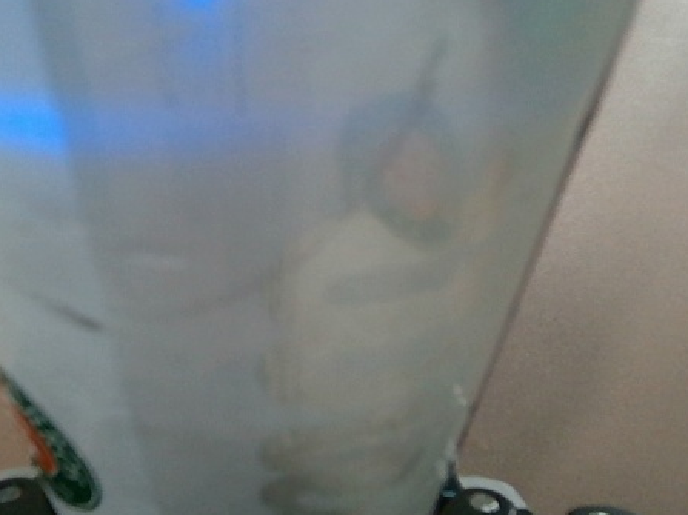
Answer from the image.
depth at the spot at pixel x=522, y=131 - 129 millimeters.
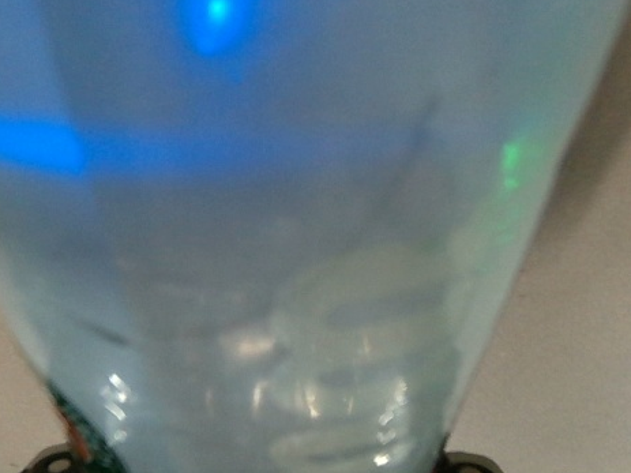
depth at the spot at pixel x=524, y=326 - 163 millimeters.
